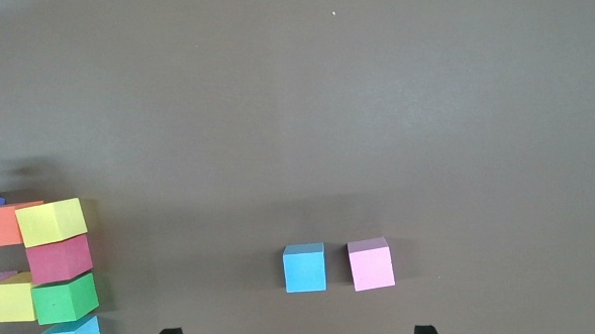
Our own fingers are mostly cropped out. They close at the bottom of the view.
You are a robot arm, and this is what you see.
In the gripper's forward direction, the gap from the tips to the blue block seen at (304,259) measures 16.4 in.
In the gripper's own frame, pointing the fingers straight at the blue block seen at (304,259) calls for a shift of 0.7 in left and 3.6 in down.
